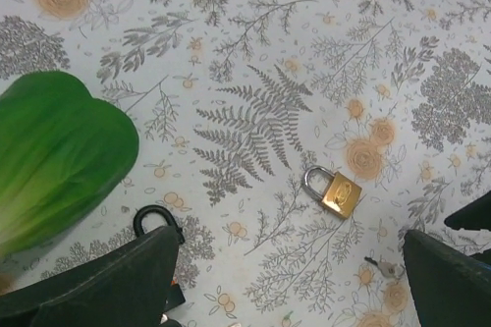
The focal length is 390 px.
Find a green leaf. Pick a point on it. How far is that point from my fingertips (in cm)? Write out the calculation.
Where the fingertips would meet: pixel (289, 236), depth ≈ 14.9 cm
Green leaf: pixel (45, 166), depth ≈ 24.0 cm
Ahead = object depth - fingertip depth = 24.0 - 14.9 = 9.1 cm
Right of the fingertips ≈ -15.4 cm
Down from the fingertips ≈ -3.3 cm
Total distance = sqrt(ahead^2 + right^2 + down^2) = sqrt(9.1^2 + (-15.4)^2 + (-3.3)^2) = 18.2 cm
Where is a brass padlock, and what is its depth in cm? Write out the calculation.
Position in the image: (341, 196)
Opposite edges: (304, 172), (356, 206)
Span in pixels = sqrt((356 - 304)^2 + (206 - 172)^2) = 62 px
Actual span ≈ 5.9 cm
Depth = focal length * actual span / span in pixels = 390 * 5.9 / 62 = 37.1 cm
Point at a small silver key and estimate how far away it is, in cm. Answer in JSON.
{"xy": [385, 267], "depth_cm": 37.8}
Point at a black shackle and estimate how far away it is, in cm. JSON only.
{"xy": [153, 218], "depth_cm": 31.7}
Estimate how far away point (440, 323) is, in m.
0.11
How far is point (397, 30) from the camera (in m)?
0.46
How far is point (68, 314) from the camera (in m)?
0.08
